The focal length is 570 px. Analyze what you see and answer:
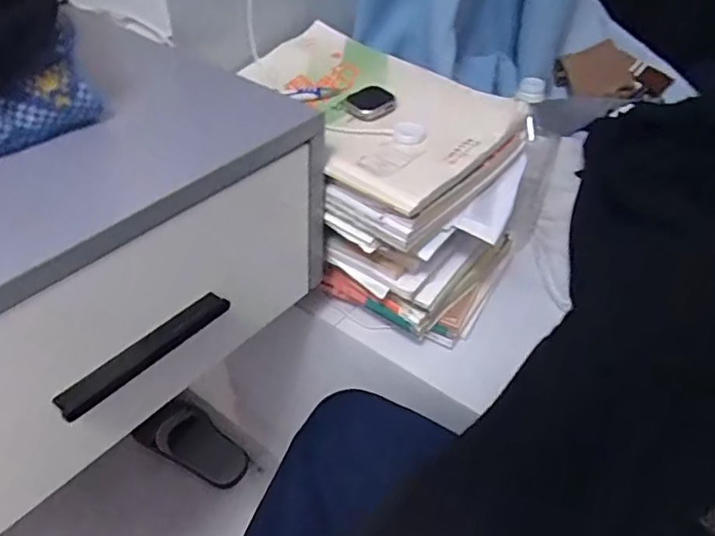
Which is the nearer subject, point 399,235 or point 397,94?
point 399,235

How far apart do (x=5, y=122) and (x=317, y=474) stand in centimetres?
35.1

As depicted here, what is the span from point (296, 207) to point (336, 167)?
2.09 inches

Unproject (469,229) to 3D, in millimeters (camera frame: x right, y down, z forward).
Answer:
(107, -37, 546)

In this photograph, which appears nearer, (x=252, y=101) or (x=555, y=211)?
(x=252, y=101)

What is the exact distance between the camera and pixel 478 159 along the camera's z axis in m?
0.537

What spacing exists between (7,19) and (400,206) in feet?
1.024

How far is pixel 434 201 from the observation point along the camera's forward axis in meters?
0.493

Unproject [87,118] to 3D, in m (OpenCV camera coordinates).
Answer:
(-0.204, -0.114, 0.423)

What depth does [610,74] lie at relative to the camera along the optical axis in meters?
0.804

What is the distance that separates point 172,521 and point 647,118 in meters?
0.982

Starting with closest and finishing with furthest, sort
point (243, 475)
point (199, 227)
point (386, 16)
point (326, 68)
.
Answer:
point (199, 227) < point (326, 68) < point (386, 16) < point (243, 475)

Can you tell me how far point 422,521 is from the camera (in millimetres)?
433

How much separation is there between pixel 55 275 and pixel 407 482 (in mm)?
308

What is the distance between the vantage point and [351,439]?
0.489 meters

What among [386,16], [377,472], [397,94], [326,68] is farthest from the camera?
[386,16]

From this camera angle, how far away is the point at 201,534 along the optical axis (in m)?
1.003

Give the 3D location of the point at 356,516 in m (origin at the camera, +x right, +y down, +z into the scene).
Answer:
(-0.001, 0.189, 0.431)

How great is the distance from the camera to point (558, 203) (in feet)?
2.399

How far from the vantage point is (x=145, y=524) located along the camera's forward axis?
0.992 meters

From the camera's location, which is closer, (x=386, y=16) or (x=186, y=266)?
(x=186, y=266)

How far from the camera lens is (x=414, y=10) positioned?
798 mm

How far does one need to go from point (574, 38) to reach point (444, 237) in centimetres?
68.3
